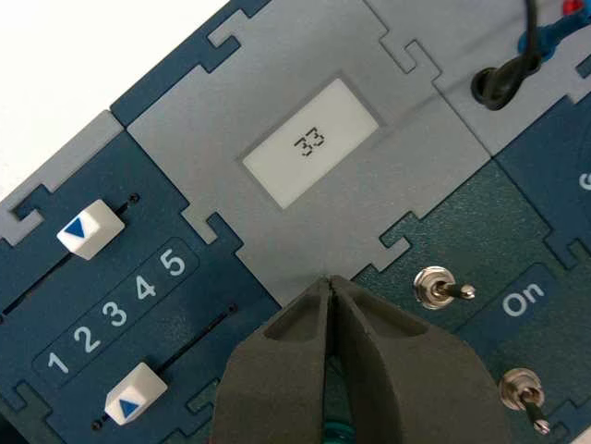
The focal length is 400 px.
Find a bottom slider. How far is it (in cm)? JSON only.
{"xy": [135, 394], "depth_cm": 14.3}
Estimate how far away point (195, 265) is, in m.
0.152
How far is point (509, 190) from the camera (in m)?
0.154
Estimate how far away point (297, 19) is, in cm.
15.0
